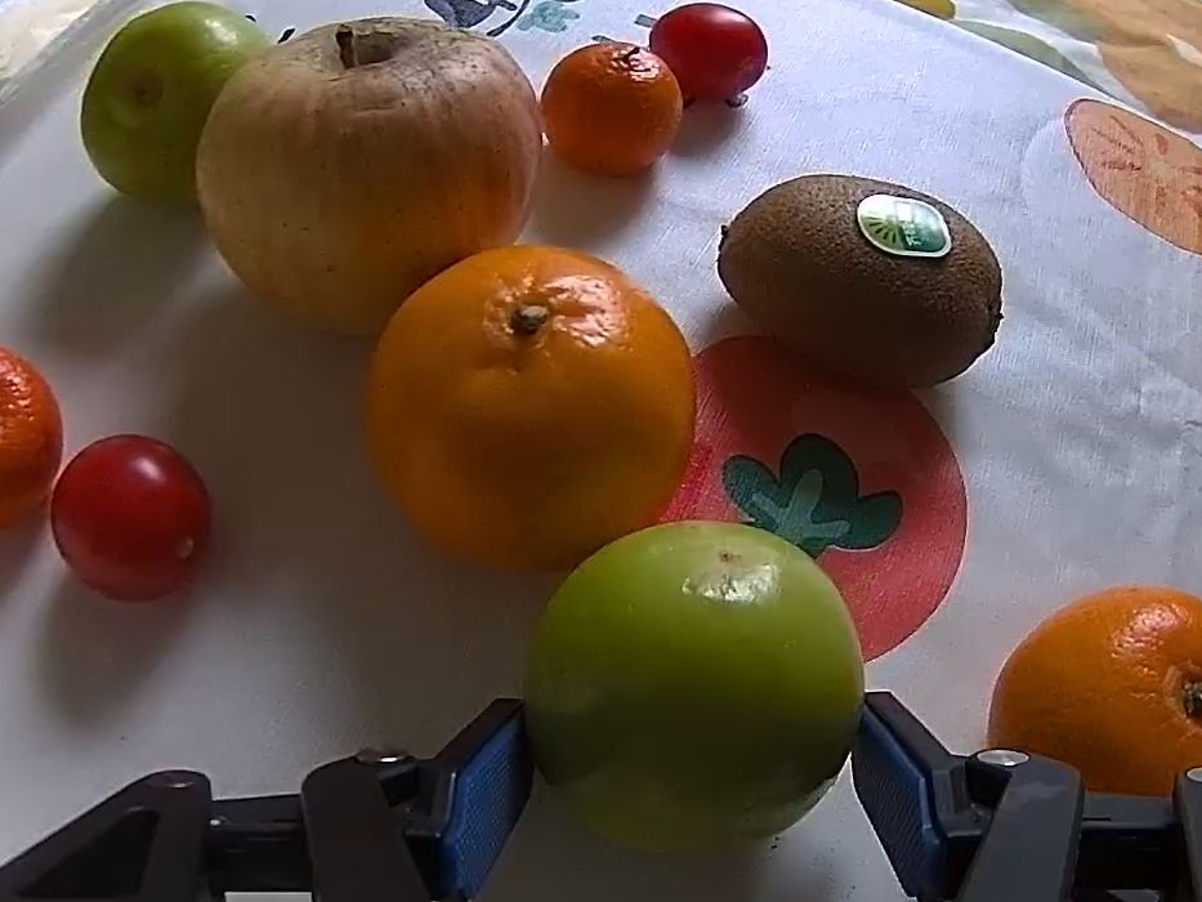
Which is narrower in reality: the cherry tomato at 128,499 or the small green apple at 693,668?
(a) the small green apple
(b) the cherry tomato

b

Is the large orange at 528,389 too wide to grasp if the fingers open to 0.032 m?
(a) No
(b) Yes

b

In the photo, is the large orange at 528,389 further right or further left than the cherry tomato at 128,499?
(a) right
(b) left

a

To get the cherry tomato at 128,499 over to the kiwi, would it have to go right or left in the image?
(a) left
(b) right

b

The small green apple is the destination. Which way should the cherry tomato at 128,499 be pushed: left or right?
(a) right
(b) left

a

